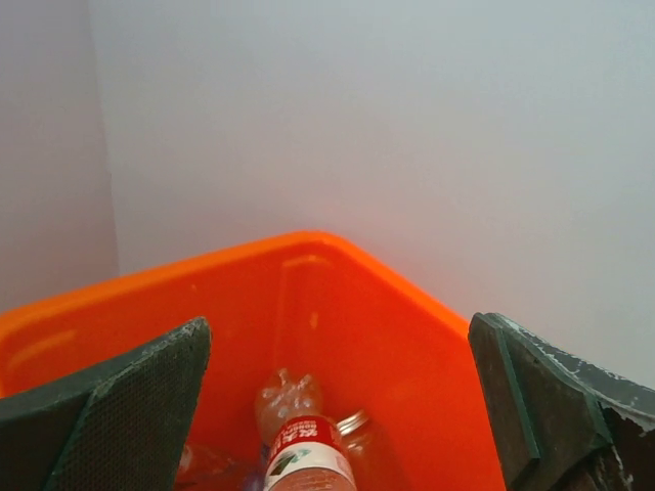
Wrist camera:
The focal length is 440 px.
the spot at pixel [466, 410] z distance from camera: 13.3 inches
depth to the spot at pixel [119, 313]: 13.4 inches
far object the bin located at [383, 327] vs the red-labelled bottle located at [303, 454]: the bin
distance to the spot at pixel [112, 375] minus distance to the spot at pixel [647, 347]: -12.8 inches
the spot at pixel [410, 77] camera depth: 14.4 inches
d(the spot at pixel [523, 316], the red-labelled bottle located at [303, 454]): 10.6 inches
